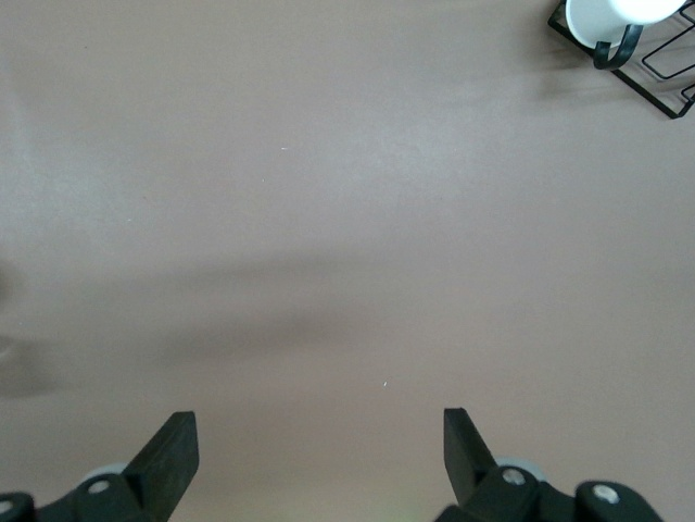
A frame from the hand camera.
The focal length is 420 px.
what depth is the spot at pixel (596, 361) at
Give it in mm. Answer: 641 mm
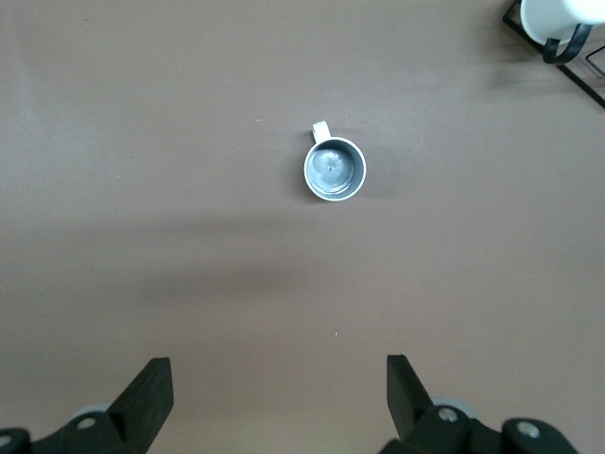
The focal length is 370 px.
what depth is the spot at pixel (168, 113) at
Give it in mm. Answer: 576 mm
